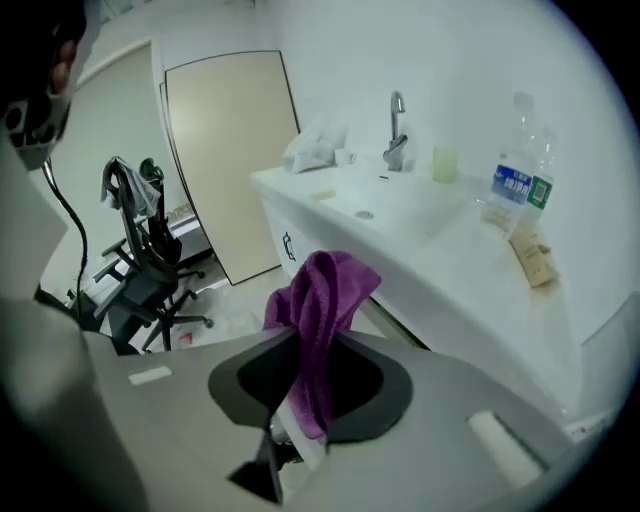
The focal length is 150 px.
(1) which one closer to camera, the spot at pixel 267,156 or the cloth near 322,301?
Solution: That would be the cloth near 322,301.
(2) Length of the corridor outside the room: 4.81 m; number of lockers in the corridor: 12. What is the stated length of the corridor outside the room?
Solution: 4.81 m
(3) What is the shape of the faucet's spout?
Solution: The spout is curved over at the top like a hook.
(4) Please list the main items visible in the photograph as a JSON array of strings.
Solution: ["purple cloth", "gripper", "sink", "faucet", "plastic bottles", "pale green cup", "tube", "office chair", "door"]
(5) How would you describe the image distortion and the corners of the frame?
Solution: Fisheye distortion with dark corners
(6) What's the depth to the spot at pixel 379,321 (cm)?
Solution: Its depth is about 30.5 cm.
